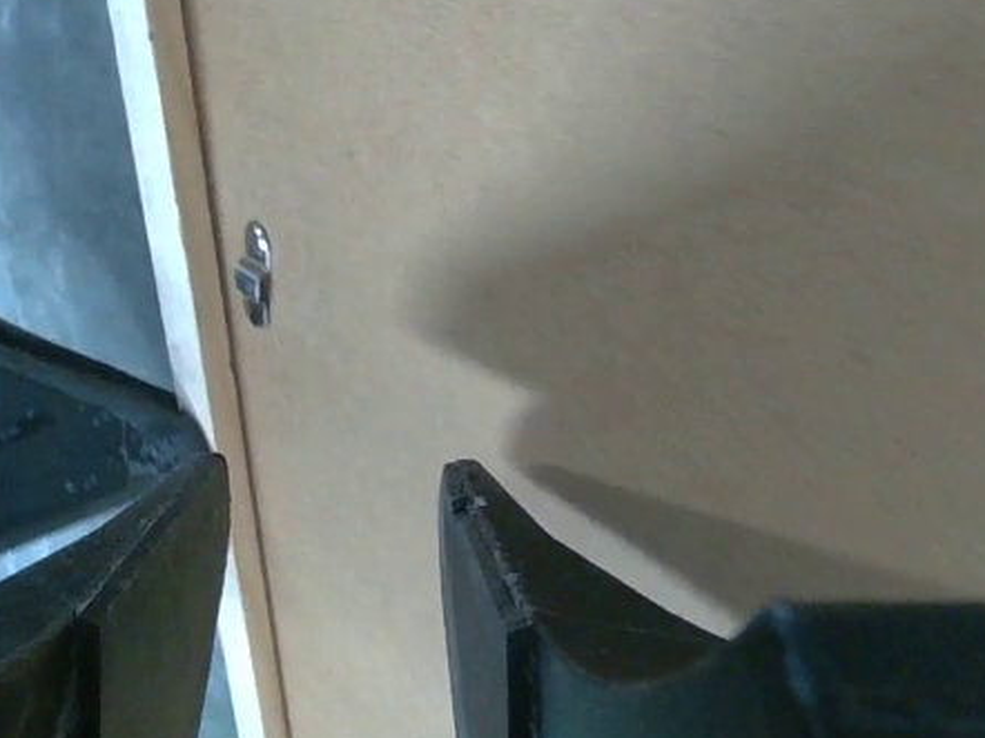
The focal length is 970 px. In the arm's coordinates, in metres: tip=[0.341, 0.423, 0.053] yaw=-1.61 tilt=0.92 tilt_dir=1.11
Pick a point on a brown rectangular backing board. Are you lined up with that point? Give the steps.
Brown rectangular backing board: at (752, 134)
Spot straight below the gripper: (459, 413)
Error right in the picture: about 0.042 m
Error up in the picture: about 0.059 m
Picture right, in the arm's axes = (cos(yaw), sin(yaw)) = (cos(-1.61), sin(-1.61)) = (-0.039, -0.999)
Picture up, in the arm's axes = (-sin(yaw), cos(yaw)) = (0.999, -0.039)
Move = error right * picture right + error up * picture up = 0.042 * (-0.039, -0.999) + 0.059 * (0.999, -0.039) = (0.057, -0.044) m
Goal = tip + move = (0.341, 0.423) + (0.057, -0.044) = (0.398, 0.379) m
Distance to move = sqrt(0.057^2 + (-0.044)^2) = 0.072 m
Lined up (within 0.02 m)? 0.072 >= 0.02, so no
